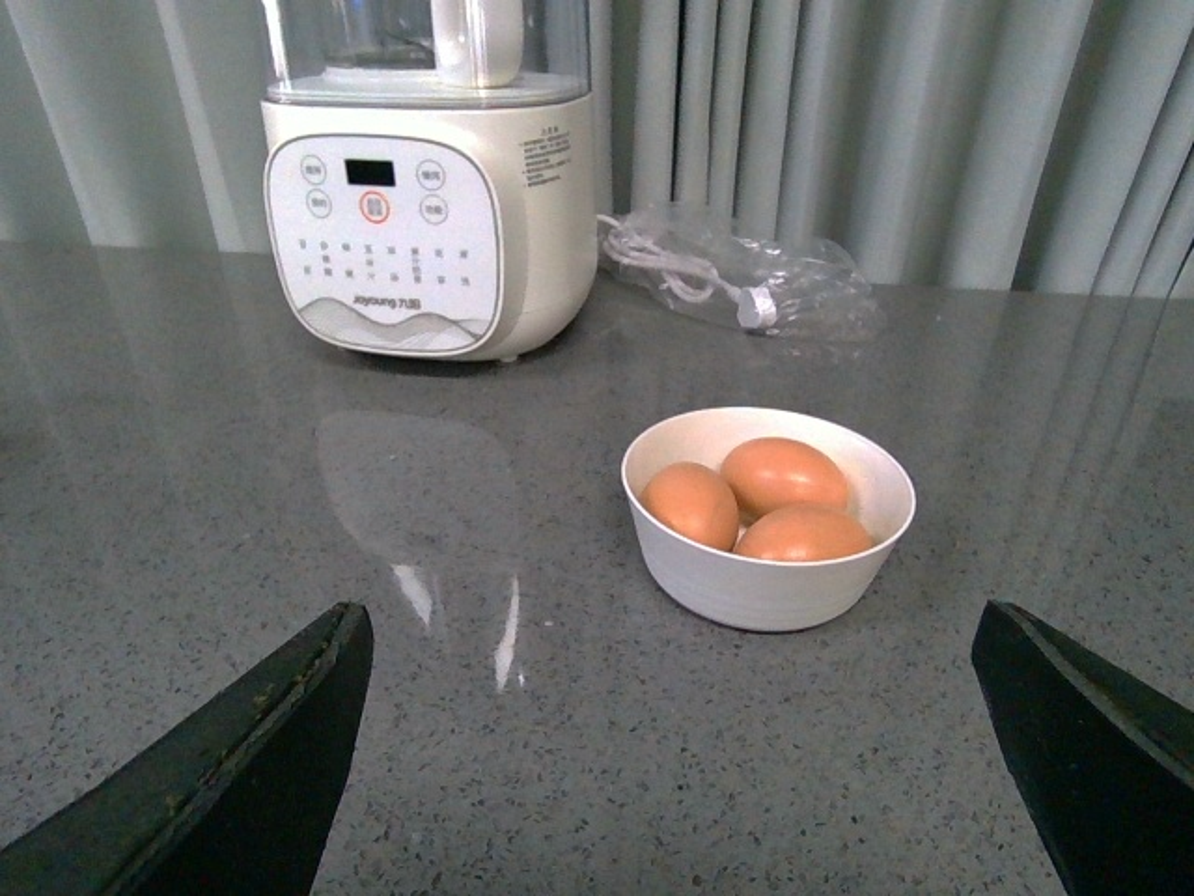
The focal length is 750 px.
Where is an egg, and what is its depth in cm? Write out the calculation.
Location: (685, 495)
Endpoints: (652, 480), (737, 522)
Size in the image = √((737 - 652)² + (522 - 480)²) = 95 px
Actual size ≈ 3.9 cm
Distance from the camera = focal length × actual size / size in the image = 750 × 3.9 / 95 = 30.8 cm
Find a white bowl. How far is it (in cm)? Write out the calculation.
Location: (743, 592)
Endpoints: (633, 518), (911, 518)
Size in the image = 911 - 633 = 278 px
Actual size ≈ 10.6 cm
Distance from the camera = focal length × actual size / size in the image = 750 × 10.6 / 278 = 28.6 cm
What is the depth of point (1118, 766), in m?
0.076
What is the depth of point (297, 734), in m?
0.081
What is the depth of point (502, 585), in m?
0.315
